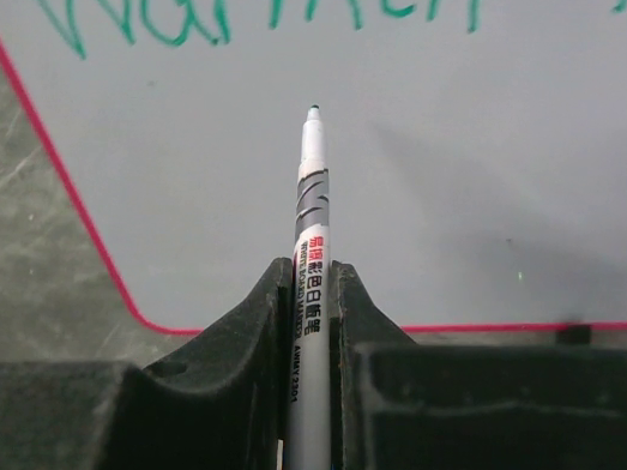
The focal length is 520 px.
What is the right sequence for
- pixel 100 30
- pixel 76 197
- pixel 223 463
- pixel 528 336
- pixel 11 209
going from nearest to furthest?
pixel 223 463
pixel 100 30
pixel 76 197
pixel 528 336
pixel 11 209

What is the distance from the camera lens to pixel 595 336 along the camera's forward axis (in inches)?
12.71

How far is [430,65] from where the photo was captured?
0.219 metres

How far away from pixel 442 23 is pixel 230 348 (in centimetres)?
17.2

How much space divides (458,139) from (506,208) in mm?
48

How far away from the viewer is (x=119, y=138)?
266 millimetres

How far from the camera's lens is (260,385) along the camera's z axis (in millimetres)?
83

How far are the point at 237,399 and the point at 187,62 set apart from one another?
20.0cm

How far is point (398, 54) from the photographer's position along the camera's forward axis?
0.218 metres

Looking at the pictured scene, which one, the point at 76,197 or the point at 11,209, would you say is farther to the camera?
the point at 11,209

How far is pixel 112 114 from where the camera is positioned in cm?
25.7

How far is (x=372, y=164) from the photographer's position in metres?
0.256

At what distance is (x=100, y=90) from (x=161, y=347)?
199mm

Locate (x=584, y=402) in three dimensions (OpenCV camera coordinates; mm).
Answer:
(17, 11, 33)

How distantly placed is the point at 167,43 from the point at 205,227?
105 mm

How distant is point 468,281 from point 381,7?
16.1 cm

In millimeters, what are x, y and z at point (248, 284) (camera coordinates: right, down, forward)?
(-39, 30, 321)

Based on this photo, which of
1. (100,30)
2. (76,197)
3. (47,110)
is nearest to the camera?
(100,30)

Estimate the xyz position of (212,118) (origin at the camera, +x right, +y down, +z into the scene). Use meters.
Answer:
(-0.048, -0.057, 0.251)

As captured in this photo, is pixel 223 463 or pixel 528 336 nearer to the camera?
pixel 223 463

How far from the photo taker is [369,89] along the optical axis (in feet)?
0.757

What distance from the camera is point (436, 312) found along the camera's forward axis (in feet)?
1.030

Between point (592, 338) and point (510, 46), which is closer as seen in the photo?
point (510, 46)
